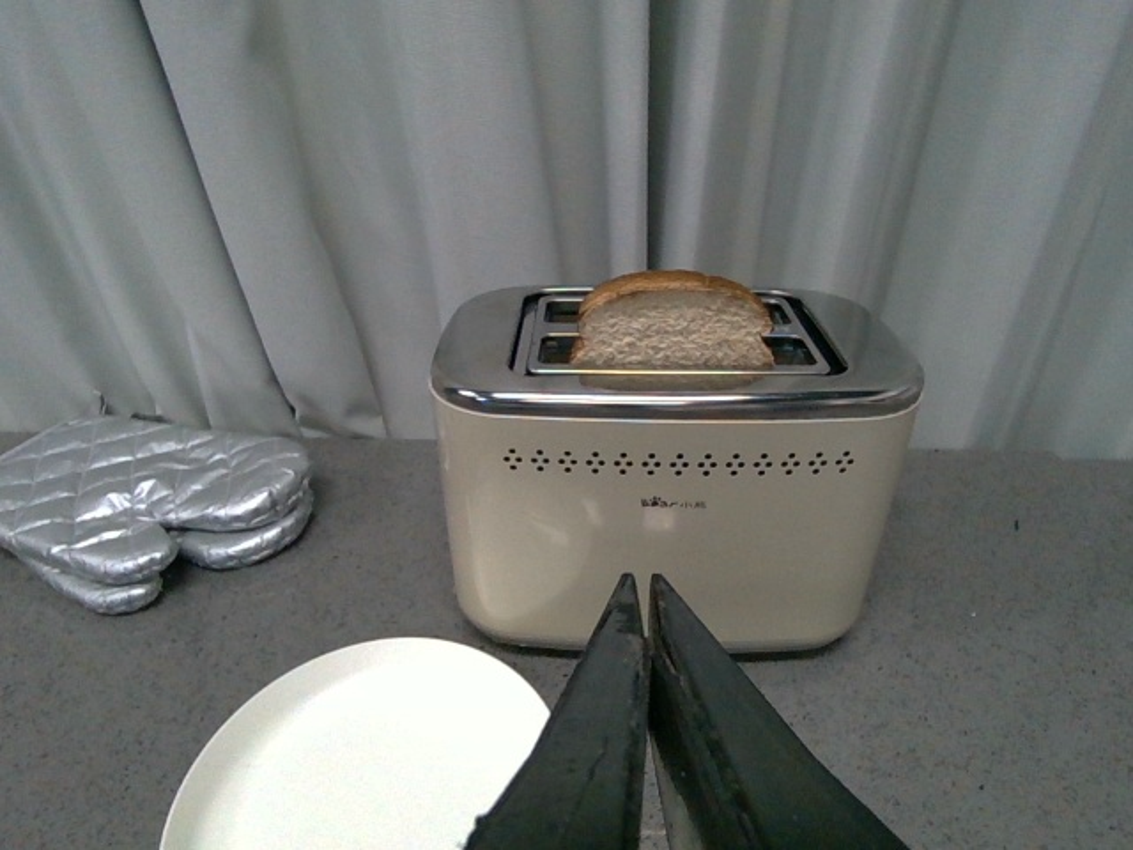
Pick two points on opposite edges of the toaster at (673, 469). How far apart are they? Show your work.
Real span ≈ 23.5 cm
Opposite edges: (442, 466), (898, 472)
Span in the image = √((898 - 442)² + (472 - 466)²) = 456 px
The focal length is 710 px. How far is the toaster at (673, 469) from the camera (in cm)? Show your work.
Depth = focal length · real span / span in the image = 710 · 23.5 / 456 = 36.6 cm
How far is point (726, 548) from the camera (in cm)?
37.2
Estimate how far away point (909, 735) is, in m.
0.382
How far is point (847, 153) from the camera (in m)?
0.508
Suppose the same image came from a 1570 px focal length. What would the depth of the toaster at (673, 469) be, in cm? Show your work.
Depth = focal length · real span / span in the image = 1570 · 23.5 / 456 = 80.9 cm
